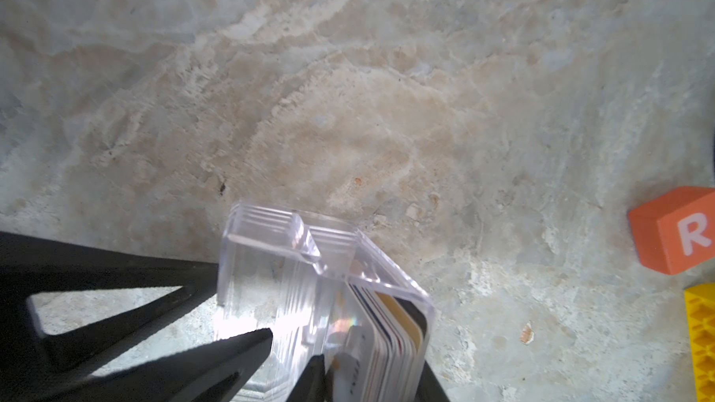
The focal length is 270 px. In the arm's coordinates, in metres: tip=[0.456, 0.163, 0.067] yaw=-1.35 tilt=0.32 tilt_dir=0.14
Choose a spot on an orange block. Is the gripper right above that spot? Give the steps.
Orange block: pixel (680, 223)
Spot straight below the gripper: (360, 304)
Offset right in the picture ≈ 0.149 m
Offset up in the picture ≈ 0.043 m
Picture right, in the arm's axes = (cos(yaw), sin(yaw)) = (cos(-1.35), sin(-1.35)) = (0.219, -0.976)
Picture up, in the arm's axes = (-sin(yaw), cos(yaw)) = (0.976, 0.219)
Move = offset right × picture right + offset up × picture up = 0.149 × (0.219, -0.976) + 0.043 × (0.976, 0.219) = (0.075, -0.136) m
New position = tip + move = (0.456, 0.163) + (0.075, -0.136) = (0.531, 0.027) m
Length of the move = √(0.075² + (-0.136)²) = 0.155 m
Lined up (within 0.02 m)? 0.155 ≥ 0.02, so no
